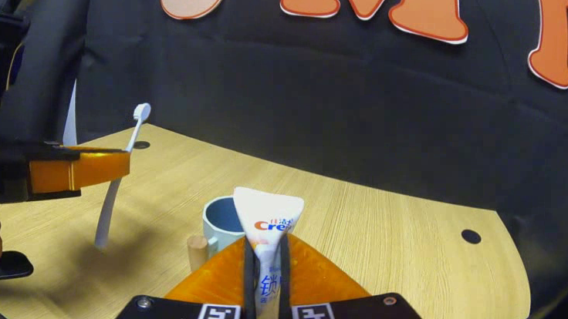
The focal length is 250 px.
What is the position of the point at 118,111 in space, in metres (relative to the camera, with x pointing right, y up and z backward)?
(-0.522, 0.161, -0.639)

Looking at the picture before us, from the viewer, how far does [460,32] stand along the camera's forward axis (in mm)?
295

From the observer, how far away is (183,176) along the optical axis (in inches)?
16.63

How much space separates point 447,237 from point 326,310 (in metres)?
0.363

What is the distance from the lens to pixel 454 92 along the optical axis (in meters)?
0.365

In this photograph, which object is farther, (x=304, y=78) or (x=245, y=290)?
(x=304, y=78)

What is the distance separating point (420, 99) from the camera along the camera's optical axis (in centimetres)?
40.2

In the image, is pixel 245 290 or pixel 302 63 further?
pixel 302 63

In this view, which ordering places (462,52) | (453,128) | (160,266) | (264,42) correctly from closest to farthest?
(160,266)
(462,52)
(453,128)
(264,42)

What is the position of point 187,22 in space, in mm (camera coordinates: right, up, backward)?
(-239, 385, -492)

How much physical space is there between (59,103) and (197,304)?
865 millimetres

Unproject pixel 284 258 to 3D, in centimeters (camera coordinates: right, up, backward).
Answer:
(0.1, -5.8, -11.8)

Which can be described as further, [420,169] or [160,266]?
[420,169]

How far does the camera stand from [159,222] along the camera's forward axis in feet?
0.971

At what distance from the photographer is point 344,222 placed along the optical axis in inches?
14.10

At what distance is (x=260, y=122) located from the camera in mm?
557

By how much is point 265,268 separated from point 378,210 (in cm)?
32.5

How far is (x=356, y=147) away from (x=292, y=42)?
277mm

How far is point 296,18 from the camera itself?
405mm

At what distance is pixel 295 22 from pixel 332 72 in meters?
0.134

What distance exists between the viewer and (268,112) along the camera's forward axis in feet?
1.754

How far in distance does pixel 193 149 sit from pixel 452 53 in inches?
23.39

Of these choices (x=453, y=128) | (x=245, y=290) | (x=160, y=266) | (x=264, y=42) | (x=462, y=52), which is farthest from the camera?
(x=264, y=42)
